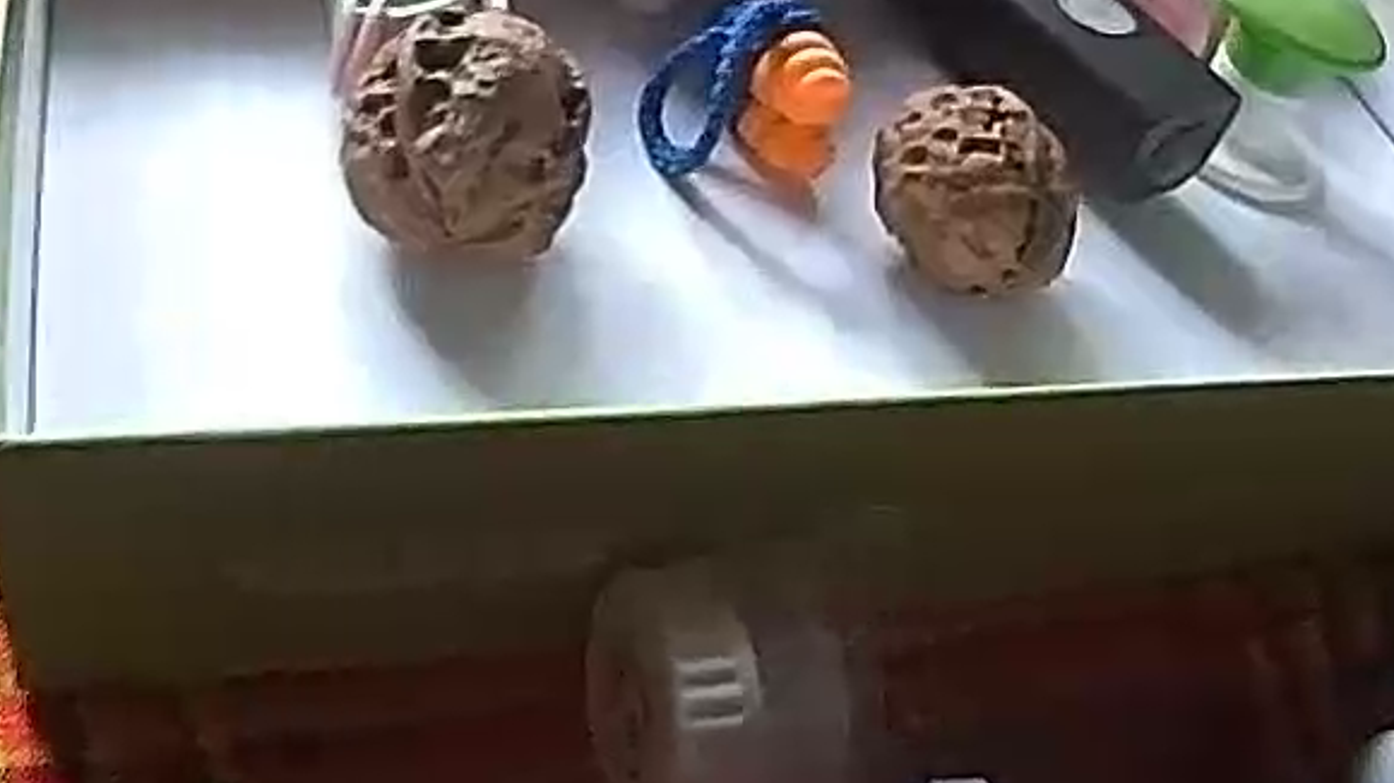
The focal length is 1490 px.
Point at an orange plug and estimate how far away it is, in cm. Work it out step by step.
Pixel: (796, 104)
Edges: (769, 175), (823, 33)
Apparent span = √((823 - 769)² + (175 - 33)²) = 152 px
True span ≈ 2.1 cm
Distance = focal length × true span / apparent span = 1490 × 2.1 / 152 = 20.6 cm
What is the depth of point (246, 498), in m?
0.12
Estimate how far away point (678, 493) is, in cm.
12.9
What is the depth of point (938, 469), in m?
0.14
